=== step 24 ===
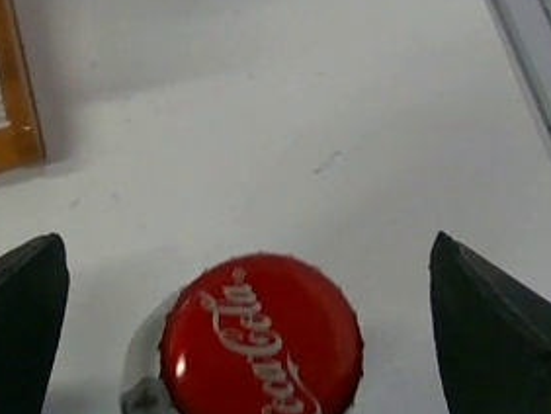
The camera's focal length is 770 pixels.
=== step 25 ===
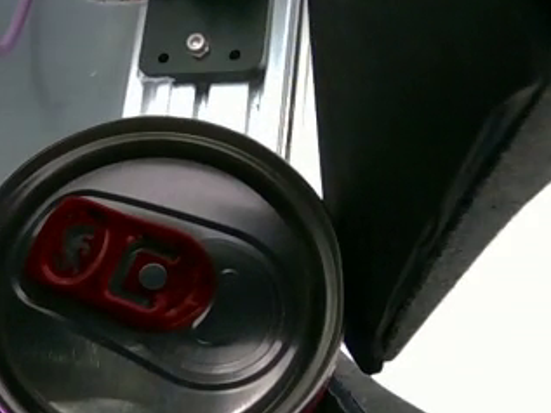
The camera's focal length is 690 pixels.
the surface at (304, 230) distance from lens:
9.6 centimetres.
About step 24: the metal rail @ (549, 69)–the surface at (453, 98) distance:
7.1 centimetres.
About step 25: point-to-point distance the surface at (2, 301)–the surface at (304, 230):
4.3 centimetres.
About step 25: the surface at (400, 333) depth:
9.0 centimetres.
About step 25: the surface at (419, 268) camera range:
7.5 centimetres.
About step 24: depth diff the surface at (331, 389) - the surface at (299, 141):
-31.5 centimetres.
